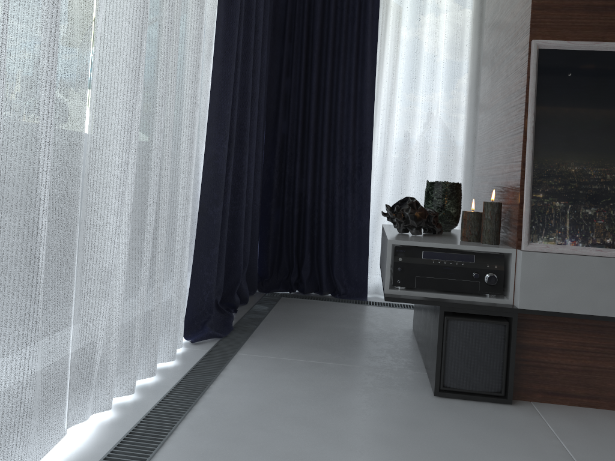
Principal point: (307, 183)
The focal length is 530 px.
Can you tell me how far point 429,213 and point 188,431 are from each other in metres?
1.19

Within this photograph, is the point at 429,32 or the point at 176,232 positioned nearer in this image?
the point at 176,232

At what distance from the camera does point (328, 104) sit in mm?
3251

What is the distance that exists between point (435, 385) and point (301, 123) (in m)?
1.88

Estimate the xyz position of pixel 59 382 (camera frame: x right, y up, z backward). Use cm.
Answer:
(-58, -46, -123)

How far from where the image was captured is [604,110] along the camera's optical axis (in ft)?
5.70

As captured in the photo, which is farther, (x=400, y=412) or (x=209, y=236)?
(x=209, y=236)

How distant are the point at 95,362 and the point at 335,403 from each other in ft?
2.40

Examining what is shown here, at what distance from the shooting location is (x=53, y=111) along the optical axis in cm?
107

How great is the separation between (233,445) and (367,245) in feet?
6.59

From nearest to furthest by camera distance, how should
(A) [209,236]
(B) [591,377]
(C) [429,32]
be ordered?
(B) [591,377], (A) [209,236], (C) [429,32]

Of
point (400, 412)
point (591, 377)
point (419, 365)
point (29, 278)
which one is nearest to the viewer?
point (29, 278)

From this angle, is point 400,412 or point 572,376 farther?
point 572,376

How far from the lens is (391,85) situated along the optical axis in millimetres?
3316

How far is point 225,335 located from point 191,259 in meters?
0.38

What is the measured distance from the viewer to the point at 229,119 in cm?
235

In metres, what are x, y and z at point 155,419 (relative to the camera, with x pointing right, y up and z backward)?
(-0.42, -0.65, -1.46)

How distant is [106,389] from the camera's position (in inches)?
57.2

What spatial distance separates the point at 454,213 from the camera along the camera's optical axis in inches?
92.4

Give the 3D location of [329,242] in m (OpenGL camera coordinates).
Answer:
(0.14, -0.37, -3.32)

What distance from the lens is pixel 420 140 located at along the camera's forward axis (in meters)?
3.32

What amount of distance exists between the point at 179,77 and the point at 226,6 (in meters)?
0.60

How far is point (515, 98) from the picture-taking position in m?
1.92
